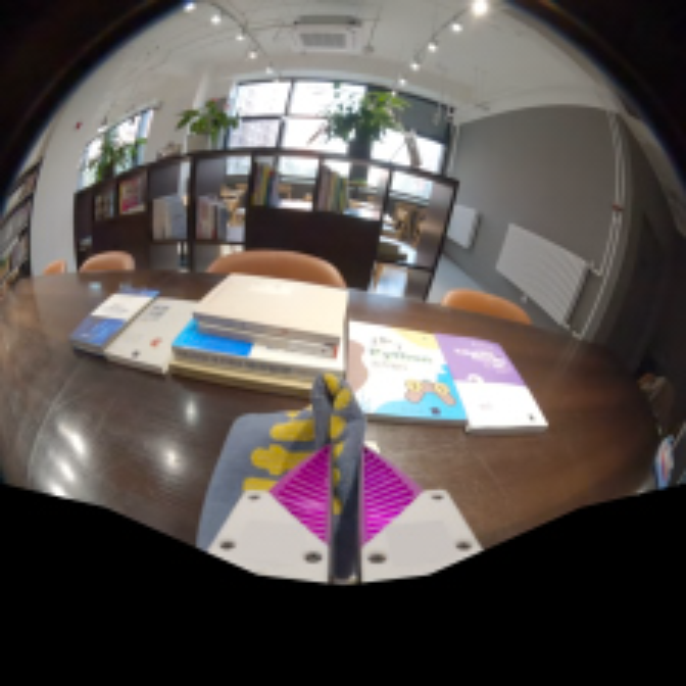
[request] How far off is the surface at column 286, row 120 from the surface at column 332, row 120?
[reply] 468.0 centimeters
[request] Of the surface at column 286, row 120 and the surface at column 228, row 463, which is a longer way from the camera?
[reply] The surface at column 286, row 120
[request] Camera distance of the surface at column 332, row 120?
[reply] 111.3 centimeters
[request] Which is closer: the surface at column 347, row 124, the surface at column 194, row 445?
[reply] The surface at column 194, row 445
